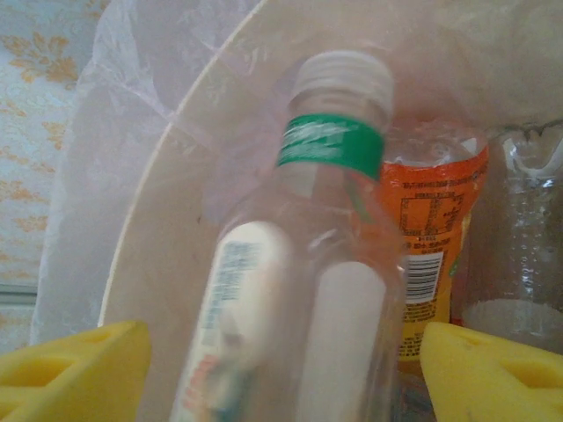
1. Would a leftward swipe starting at the green label at (x=335, y=140), as seen by the camera, head toward the white barcode label at (x=423, y=272)?
No.
2. Would pushing the white barcode label at (x=423, y=272) to the right, as seen from the camera, move it toward the green label at (x=335, y=140)?
No.
